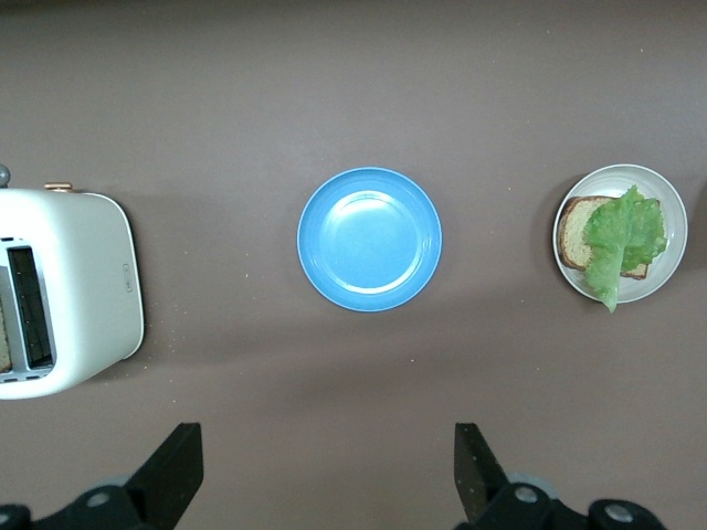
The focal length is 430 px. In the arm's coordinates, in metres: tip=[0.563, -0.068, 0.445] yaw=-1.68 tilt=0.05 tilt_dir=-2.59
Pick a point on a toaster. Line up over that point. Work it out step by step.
Toaster: at (72, 320)
Where the gripper would land: (339, 272)
Offset right in the image: about -0.281 m
Offset up in the image: about -0.024 m
Image right, in the arm's axes = (cos(yaw), sin(yaw)) = (cos(-1.68), sin(-1.68)) = (-0.109, -0.994)
Image up, in the arm's axes = (-sin(yaw), cos(yaw)) = (0.994, -0.109)
Move = offset right * image right + offset up * image up = -0.281 * (-0.109, -0.994) + (-0.024) * (0.994, -0.109) = (0.007, 0.282) m
New position = tip + move = (0.563, -0.068) + (0.007, 0.282) = (0.570, 0.214) m
Length of the move = sqrt(0.007^2 + 0.282^2) = 0.282 m
Lined up to begin with (within 0.02 m)? 0.282 >= 0.02, so no
